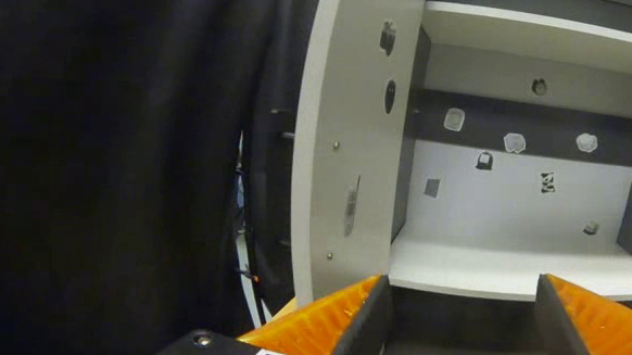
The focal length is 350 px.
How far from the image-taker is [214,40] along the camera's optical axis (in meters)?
0.617

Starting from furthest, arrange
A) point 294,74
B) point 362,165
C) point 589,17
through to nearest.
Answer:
1. point 294,74
2. point 589,17
3. point 362,165

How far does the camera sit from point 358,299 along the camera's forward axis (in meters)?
0.135

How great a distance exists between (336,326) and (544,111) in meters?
0.640

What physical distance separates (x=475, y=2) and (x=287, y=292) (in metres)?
0.997

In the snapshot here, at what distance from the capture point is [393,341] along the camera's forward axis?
544 mm

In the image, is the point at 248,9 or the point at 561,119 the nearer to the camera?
the point at 561,119

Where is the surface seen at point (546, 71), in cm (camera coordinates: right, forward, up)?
(42.9, 52.2, 23.1)

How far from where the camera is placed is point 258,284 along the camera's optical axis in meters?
1.043

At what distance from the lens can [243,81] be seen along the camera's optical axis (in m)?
0.725

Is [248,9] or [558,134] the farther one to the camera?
[248,9]

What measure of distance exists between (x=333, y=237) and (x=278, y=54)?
0.623 metres

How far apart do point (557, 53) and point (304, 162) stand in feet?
1.715

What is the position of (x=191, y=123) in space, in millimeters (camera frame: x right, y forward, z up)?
(-253, 650, 104)

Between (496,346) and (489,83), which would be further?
(489,83)

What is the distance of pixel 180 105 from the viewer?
610mm

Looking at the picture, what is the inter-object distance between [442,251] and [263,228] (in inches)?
19.53

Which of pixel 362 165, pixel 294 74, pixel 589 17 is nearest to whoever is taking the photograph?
pixel 362 165

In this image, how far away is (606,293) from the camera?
0.352 meters

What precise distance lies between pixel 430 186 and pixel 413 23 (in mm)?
420

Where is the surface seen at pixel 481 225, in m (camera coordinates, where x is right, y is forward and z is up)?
(0.338, 0.666, -0.123)

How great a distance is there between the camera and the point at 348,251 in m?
0.296

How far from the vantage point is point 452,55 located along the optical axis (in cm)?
60.0
